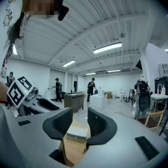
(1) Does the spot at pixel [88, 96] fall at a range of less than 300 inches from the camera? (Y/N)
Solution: Y
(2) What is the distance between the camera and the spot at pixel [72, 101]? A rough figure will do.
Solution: ~171 centimetres
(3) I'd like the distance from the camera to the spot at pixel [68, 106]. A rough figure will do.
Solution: ~173 centimetres
